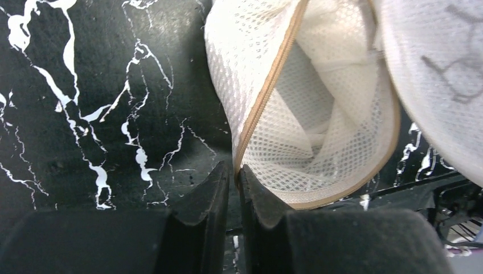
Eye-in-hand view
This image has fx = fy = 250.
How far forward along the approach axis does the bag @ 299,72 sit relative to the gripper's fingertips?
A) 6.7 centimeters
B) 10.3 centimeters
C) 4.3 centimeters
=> B
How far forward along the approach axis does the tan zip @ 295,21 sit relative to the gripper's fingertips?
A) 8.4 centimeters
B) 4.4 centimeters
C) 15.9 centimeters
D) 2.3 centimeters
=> B
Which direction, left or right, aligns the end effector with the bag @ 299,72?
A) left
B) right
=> B
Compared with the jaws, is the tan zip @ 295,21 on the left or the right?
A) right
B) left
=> A
